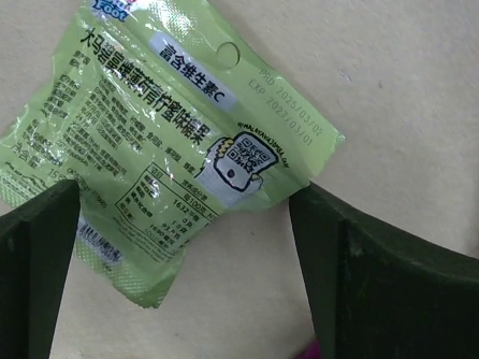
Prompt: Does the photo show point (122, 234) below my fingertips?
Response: Yes.

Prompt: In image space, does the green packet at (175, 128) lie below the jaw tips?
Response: No.

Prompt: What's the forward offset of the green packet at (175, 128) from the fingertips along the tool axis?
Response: Still 0.006m.

